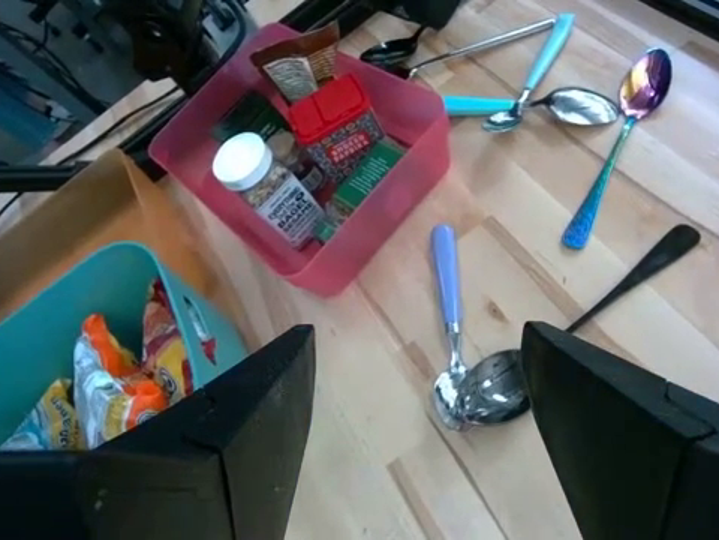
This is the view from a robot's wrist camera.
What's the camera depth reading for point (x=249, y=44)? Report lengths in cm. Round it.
50 cm, roughly.
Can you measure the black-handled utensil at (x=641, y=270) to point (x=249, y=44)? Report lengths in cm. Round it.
Somewhere around 42 cm.
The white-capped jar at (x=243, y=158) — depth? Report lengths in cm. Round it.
About 36 cm.
